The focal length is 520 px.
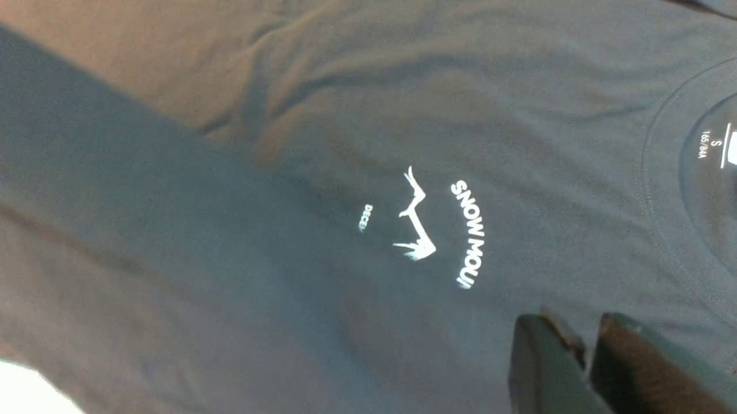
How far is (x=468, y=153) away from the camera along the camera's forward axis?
31.9 centimetres

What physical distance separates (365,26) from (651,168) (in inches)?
7.89

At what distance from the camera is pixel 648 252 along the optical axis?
29.9cm

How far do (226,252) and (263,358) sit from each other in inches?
2.49

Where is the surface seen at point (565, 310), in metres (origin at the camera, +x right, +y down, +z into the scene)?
(0.103, 0.052, 0.290)

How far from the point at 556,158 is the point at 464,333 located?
120 mm

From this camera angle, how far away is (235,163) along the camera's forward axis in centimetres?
31.9

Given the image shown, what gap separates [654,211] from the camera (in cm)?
30.5

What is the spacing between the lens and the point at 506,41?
343mm

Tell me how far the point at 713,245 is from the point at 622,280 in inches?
2.26

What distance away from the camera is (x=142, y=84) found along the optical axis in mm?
338

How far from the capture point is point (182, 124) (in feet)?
1.078

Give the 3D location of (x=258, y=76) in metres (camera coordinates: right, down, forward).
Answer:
(-0.078, -0.091, 0.337)

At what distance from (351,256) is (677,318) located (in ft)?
0.599

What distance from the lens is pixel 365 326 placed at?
0.293 metres

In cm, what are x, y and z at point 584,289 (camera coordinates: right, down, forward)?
(11.5, 4.1, 29.3)

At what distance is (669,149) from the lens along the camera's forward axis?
31.7cm

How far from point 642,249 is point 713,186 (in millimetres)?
60
